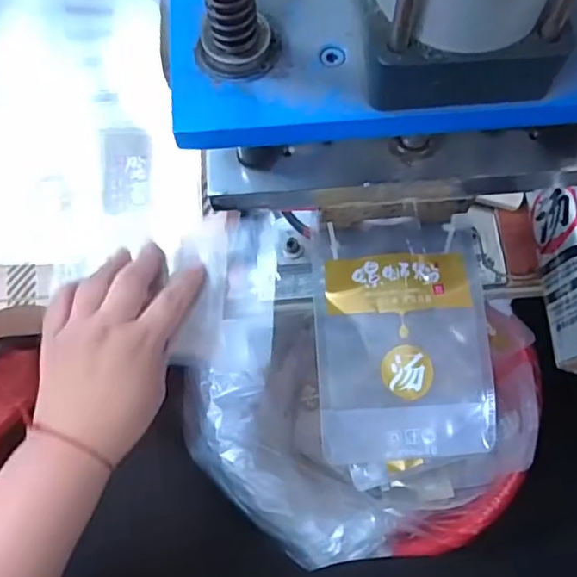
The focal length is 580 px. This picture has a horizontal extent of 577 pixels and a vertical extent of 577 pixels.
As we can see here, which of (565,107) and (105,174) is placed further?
(105,174)

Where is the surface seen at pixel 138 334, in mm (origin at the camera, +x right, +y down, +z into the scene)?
(-106, 33, 408)

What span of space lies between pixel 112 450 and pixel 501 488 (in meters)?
0.408

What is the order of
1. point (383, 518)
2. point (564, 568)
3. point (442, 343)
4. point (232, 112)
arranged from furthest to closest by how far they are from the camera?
point (383, 518) → point (564, 568) → point (442, 343) → point (232, 112)

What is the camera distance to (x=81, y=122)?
19.36 inches

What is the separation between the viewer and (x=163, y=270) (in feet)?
1.516

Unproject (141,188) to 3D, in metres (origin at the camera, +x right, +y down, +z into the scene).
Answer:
(-0.121, -0.083, 0.479)

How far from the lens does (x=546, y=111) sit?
0.240 meters

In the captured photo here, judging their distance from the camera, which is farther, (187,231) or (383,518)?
(383,518)

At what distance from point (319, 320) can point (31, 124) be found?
1.001 ft

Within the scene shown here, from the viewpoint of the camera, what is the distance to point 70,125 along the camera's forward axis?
19.38 inches

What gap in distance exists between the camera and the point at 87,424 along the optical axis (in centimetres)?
38.5

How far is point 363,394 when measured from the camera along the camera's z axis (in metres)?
0.373

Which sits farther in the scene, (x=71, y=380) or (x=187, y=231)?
(x=187, y=231)

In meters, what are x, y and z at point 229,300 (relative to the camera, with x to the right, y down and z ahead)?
(-0.047, 0.010, 0.462)

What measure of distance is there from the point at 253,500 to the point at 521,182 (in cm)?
38.7

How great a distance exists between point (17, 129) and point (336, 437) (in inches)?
14.41

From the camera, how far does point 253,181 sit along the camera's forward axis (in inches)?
12.72

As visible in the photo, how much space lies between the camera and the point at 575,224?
1.353 feet

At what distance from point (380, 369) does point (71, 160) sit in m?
0.311

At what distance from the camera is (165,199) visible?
47.6cm

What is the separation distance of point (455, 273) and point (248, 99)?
0.215m

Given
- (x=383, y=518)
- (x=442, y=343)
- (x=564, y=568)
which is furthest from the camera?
(x=383, y=518)
